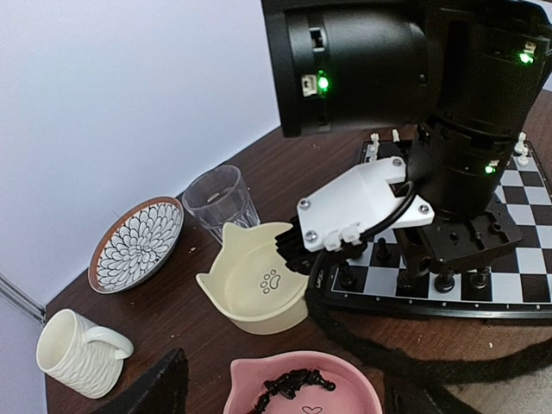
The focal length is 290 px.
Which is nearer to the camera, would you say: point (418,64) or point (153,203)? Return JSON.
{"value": "point (418,64)"}
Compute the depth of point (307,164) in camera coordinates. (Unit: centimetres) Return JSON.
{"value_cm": 47.9}
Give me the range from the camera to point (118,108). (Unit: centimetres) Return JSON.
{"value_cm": 45.0}
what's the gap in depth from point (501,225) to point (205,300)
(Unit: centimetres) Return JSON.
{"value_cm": 20.8}
